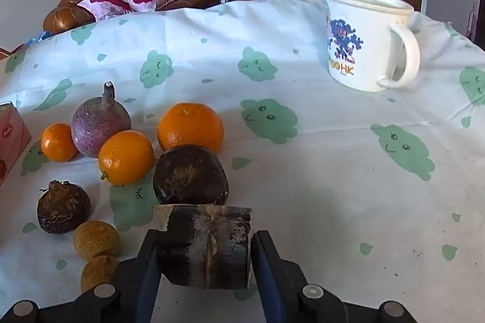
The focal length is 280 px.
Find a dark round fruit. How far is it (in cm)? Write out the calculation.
Position in the image: (188, 173)
Edge pixels: (154, 174), (225, 175)
Span in the image = sqrt((225 - 154)^2 + (175 - 174)^2) = 71 px
True span: about 4.2 cm
Distance from the camera = focal length * true span / span in the image = 280 * 4.2 / 71 = 16.6 cm
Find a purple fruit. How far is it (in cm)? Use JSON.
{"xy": [97, 118], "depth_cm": 19.4}
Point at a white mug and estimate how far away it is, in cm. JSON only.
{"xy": [367, 32], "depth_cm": 20.3}
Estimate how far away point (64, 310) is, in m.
0.070
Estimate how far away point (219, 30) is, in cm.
32.3
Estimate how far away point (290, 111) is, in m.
0.232
